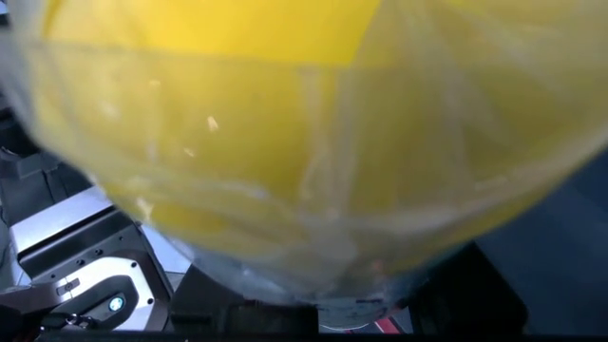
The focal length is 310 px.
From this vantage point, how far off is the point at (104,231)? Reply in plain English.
From the viewpoint of this photo, the point at (104,231) is 45.4 centimetres away.
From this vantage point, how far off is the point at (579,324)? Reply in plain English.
From the viewpoint of this photo, the point at (579,324) is 21.6 centimetres away.
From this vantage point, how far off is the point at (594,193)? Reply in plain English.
From the viewpoint of this photo, the point at (594,193) is 26.6 centimetres away.
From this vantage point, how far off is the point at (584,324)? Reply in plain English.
From the viewpoint of this photo, the point at (584,324) is 21.6 centimetres away.
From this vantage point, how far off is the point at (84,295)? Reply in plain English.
From the viewpoint of this photo, the point at (84,295) is 40.4 centimetres away.
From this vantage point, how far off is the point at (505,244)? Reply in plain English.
From the viewpoint of this photo, the point at (505,244) is 24.9 centimetres away.
